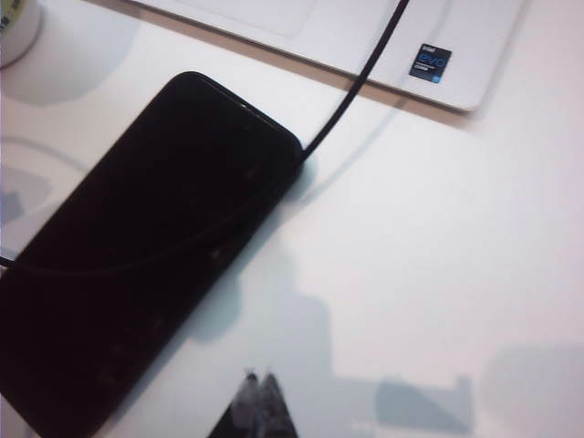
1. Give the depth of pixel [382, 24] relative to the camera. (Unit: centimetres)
20.3
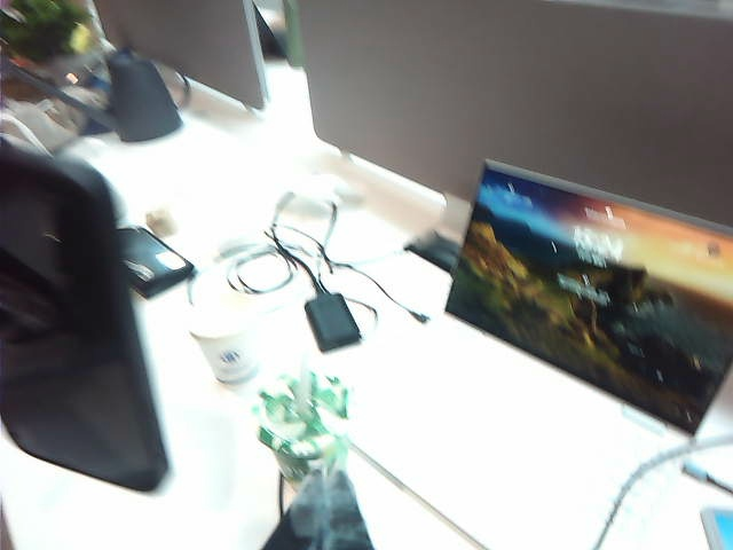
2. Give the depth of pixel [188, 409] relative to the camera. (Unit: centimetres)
58.0
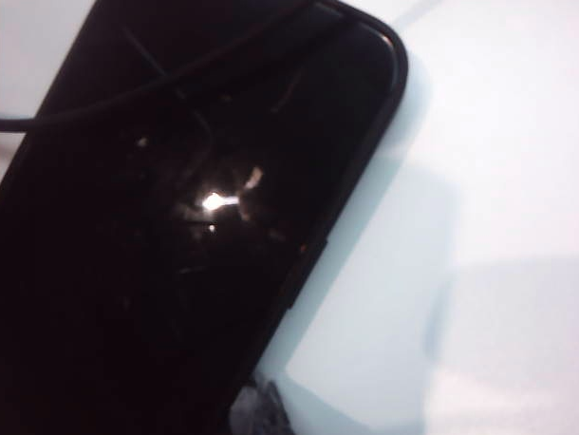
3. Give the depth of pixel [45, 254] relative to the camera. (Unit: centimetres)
11.6
